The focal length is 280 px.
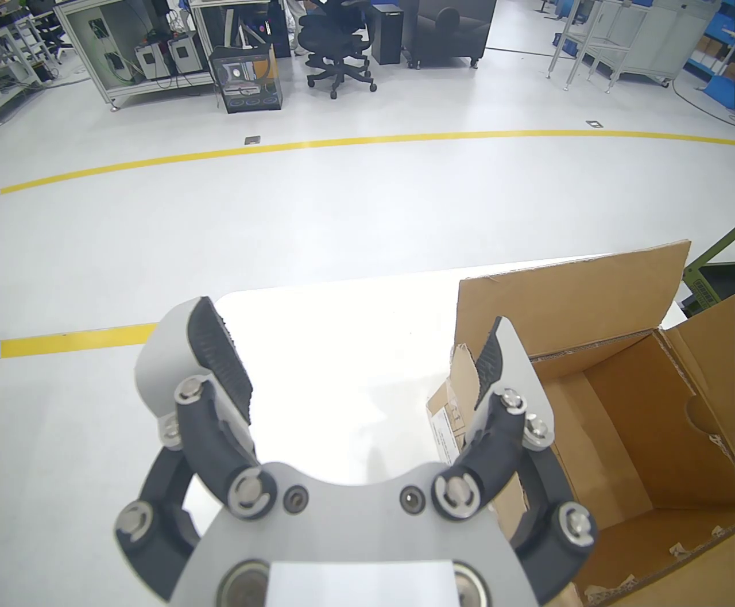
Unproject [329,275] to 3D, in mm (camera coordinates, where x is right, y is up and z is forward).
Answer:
(-135, 156, 1367)

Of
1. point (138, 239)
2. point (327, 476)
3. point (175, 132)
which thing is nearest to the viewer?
point (327, 476)

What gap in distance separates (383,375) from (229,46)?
3023 mm

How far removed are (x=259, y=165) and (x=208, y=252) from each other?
81.4 centimetres

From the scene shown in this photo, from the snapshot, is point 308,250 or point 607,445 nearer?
point 607,445

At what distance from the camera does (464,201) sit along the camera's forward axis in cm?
167.1

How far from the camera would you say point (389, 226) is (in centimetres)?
155.0

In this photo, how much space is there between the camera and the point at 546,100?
8.069ft

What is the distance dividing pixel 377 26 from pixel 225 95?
5.976 ft

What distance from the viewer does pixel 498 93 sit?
99.16 inches

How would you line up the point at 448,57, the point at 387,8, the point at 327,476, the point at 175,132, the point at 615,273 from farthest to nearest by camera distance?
the point at 448,57 → the point at 387,8 → the point at 175,132 → the point at 327,476 → the point at 615,273

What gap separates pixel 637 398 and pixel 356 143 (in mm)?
2169

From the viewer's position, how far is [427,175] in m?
1.805

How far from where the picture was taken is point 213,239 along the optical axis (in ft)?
4.928

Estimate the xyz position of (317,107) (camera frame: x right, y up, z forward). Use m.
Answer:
(-0.349, 1.741, 2.332)

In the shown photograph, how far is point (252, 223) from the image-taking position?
156.9cm

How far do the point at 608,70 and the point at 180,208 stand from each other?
484.6cm

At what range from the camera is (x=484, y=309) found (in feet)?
0.928

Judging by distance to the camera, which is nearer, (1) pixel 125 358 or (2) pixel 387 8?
(1) pixel 125 358

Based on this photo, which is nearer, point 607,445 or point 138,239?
point 607,445

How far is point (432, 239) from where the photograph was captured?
1503 millimetres

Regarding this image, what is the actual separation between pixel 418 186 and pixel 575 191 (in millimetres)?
1054

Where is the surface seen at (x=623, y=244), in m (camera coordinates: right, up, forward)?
(1.552, 0.363, 1.497)
